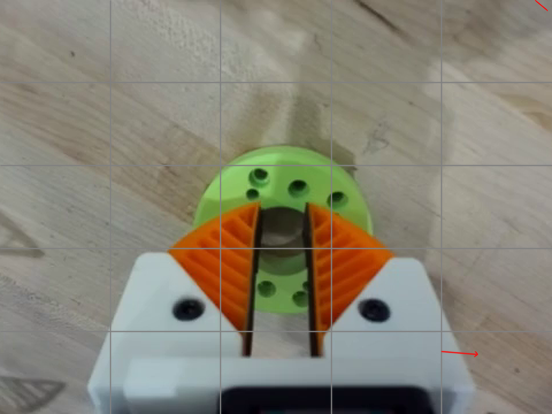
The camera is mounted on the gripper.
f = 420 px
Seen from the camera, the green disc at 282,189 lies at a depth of 20 cm.
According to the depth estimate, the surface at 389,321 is 11 cm from the camera.
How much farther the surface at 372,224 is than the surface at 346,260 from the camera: 7 cm.
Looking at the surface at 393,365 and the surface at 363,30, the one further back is the surface at 363,30.
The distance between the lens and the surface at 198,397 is 9 cm.
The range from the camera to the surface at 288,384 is 9 cm.
